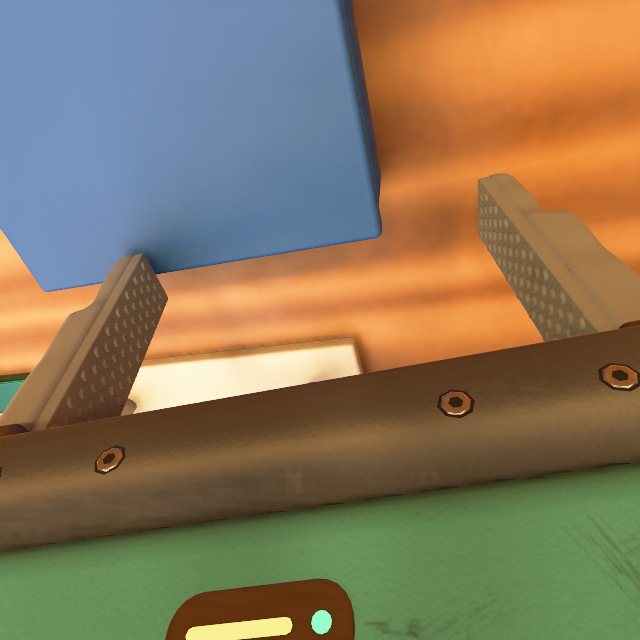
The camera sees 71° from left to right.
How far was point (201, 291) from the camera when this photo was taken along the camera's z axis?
0.208 m

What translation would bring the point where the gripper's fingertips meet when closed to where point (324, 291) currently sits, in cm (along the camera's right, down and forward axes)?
(0.5, 1.3, 4.8)

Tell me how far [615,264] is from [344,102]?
7.5cm

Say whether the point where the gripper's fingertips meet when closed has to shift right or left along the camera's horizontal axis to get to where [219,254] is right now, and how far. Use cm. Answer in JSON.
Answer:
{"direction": "left", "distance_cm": 3.0}

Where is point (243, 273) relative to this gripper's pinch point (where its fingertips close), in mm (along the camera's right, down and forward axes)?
(-31, 5, 49)

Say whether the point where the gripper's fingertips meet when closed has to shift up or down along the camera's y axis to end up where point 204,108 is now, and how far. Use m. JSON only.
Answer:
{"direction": "up", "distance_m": 0.032}

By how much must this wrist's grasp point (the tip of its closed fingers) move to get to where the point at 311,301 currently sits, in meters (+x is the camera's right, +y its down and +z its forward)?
(0.000, 0.018, 0.053)

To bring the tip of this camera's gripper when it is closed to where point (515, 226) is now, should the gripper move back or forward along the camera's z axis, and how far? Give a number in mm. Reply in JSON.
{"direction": "back", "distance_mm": 38}

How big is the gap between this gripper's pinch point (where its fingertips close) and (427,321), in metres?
0.077

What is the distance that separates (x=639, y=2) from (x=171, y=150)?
0.461 feet

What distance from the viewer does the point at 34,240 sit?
6.12 inches

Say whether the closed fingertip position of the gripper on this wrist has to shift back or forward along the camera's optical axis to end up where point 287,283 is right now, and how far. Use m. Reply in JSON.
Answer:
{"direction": "forward", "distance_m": 0.049}

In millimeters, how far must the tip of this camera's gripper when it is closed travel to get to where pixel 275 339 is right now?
80

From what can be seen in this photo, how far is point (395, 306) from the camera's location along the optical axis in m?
0.198

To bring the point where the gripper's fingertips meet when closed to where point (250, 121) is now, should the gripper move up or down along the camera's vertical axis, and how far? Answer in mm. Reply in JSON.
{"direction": "up", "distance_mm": 28}

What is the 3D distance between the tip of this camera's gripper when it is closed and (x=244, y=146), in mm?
38

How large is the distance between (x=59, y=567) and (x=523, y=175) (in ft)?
0.552

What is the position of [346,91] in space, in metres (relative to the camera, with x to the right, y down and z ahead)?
(0.007, -0.059, 0.115)

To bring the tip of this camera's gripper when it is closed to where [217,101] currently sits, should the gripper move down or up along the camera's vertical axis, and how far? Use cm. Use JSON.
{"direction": "up", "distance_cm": 3.3}

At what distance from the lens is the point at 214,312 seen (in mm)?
215
